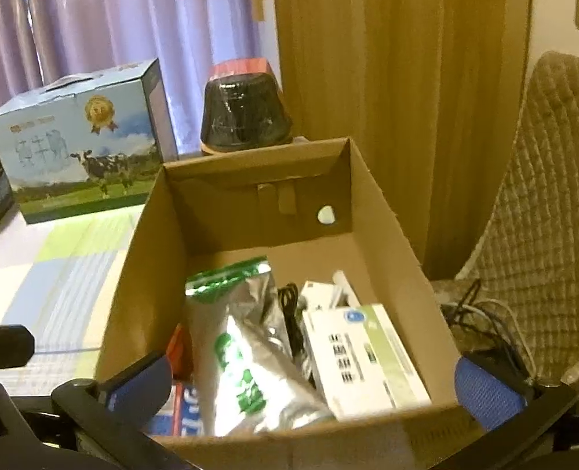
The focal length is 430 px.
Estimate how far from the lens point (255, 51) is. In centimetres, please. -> 145 cm
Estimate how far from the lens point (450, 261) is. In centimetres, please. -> 106 cm
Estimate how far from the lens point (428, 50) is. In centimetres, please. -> 74 cm
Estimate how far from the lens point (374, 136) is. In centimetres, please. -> 83 cm
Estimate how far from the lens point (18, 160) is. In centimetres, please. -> 59 cm
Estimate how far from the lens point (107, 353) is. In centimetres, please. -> 25 cm
